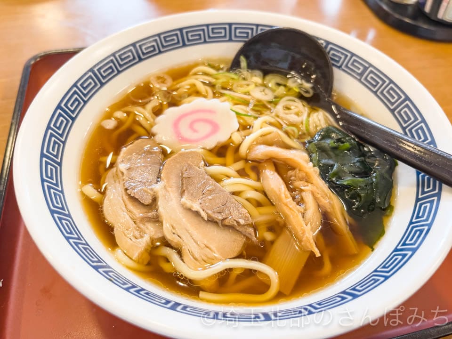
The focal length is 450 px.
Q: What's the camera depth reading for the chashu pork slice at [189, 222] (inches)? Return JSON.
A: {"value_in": 8.7}
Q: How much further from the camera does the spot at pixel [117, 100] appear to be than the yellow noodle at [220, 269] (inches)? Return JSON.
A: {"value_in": 2.4}
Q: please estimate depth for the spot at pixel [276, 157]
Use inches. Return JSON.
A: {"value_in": 10.0}
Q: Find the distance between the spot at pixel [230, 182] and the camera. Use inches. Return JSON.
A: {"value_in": 9.8}
